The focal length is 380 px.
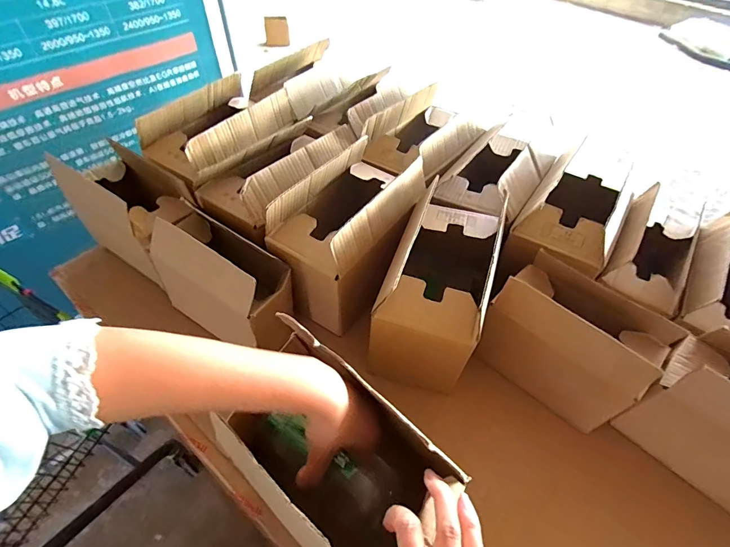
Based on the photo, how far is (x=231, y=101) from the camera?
0.70 metres

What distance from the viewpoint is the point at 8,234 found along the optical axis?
86.4 cm

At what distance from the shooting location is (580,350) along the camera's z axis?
1.531 ft

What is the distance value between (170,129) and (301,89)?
239 mm

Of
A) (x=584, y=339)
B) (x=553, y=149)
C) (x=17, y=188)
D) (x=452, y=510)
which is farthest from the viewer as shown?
(x=553, y=149)

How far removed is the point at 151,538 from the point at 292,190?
1203mm

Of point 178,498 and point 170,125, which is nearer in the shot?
point 170,125

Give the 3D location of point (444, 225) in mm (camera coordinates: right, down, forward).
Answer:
(116, -70, 563)

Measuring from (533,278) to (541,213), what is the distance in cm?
10.1

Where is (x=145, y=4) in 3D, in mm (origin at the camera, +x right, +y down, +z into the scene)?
(-464, -568, 809)

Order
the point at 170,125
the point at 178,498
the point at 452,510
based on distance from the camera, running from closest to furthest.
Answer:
the point at 452,510 → the point at 170,125 → the point at 178,498

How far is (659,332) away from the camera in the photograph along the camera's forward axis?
0.47 meters

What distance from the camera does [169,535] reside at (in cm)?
114.1

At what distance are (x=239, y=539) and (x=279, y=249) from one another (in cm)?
96.2

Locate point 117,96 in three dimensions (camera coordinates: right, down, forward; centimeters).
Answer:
(-55.3, -39.5, 85.5)

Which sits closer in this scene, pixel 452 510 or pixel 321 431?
pixel 452 510

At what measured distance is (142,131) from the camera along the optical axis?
0.59m

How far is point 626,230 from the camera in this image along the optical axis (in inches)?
22.14

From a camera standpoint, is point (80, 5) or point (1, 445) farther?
point (80, 5)

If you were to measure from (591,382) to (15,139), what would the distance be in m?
1.11

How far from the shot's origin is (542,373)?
19.89 inches

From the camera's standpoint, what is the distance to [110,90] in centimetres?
83.7

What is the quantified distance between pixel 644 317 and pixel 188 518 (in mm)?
1321
